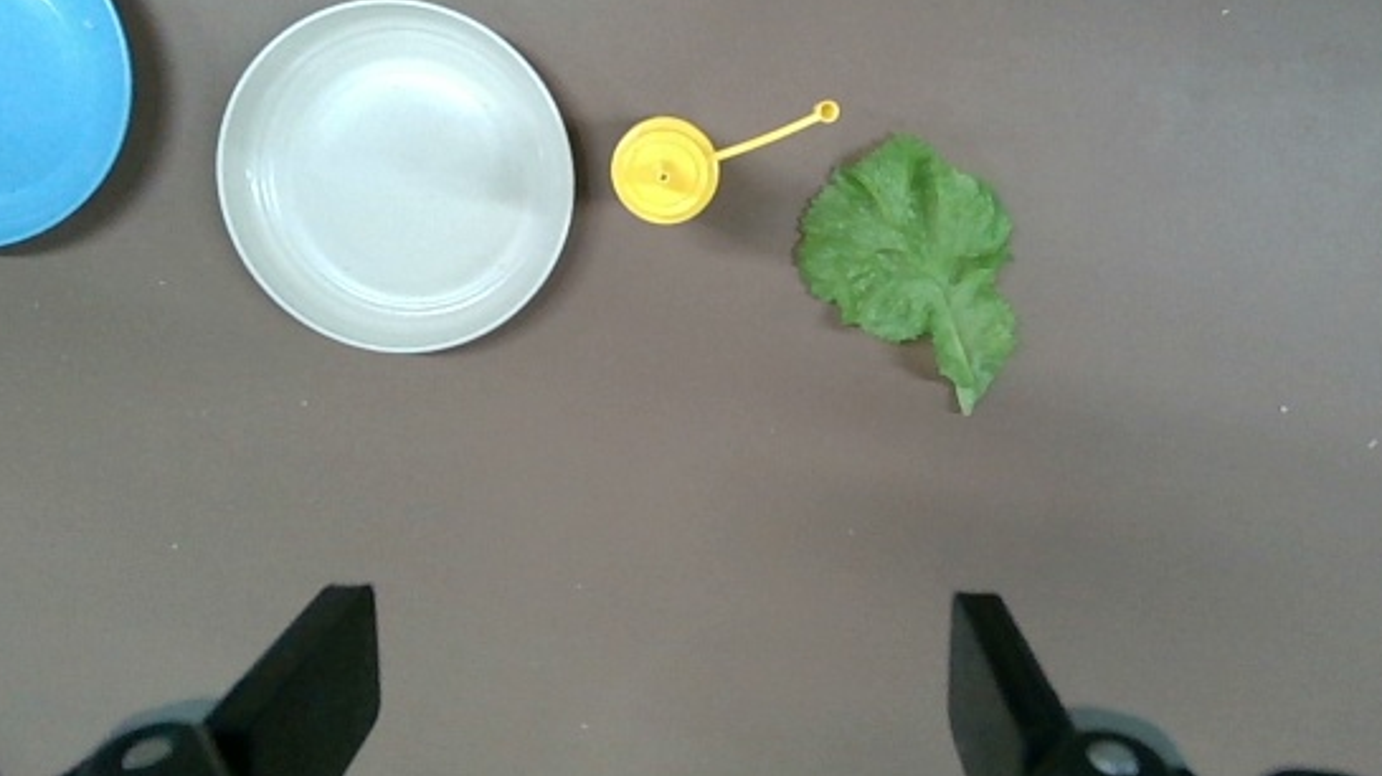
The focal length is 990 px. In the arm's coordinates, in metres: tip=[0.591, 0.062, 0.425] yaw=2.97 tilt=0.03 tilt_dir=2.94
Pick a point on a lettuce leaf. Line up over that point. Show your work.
Lettuce leaf: at (914, 254)
Spot straight below the gripper: (687, 274)
Gap right in the image ≈ 0.133 m
Gap up in the image ≈ 0.012 m
Image right, in the arm's axes = (cos(yaw), sin(yaw)) = (cos(2.97), sin(2.97)) = (-0.985, 0.171)
Image up, in the arm's axes = (-sin(yaw), cos(yaw)) = (-0.171, -0.985)
Move = gap right × image right + gap up × image up = 0.133 × (-0.985, 0.171) + 0.012 × (-0.171, -0.985) = (-0.133, 0.011) m
New position = tip + move = (0.591, 0.062) + (-0.133, 0.011) = (0.458, 0.073) m
Distance to move = √((-0.133)² + 0.011²) = 0.133 m
Lined up already (within 0.02 m)? 0.133 ≥ 0.02, so no
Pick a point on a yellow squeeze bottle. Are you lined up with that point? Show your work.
Yellow squeeze bottle: at (668, 171)
Spot straight below the gripper: (687, 274)
Gap right in the image ≈ -0.007 m
Gap up in the image ≈ 0.067 m
Image right, in the arm's axes = (cos(yaw), sin(yaw)) = (cos(2.97), sin(2.97)) = (-0.985, 0.171)
Image up, in the arm's axes = (-sin(yaw), cos(yaw)) = (-0.171, -0.985)
Move = gap right × image right + gap up × image up = -0.007 × (-0.985, 0.171) + 0.067 × (-0.171, -0.985) = (-0.005, -0.067) m
New position = tip + move = (0.591, 0.062) + (-0.005, -0.067) = (0.586, -0.005) m
Distance to move = √((-0.005)² + (-0.067)²) = 0.067 m
Lined up (within 0.02 m)? 0.067 ≥ 0.02, so no
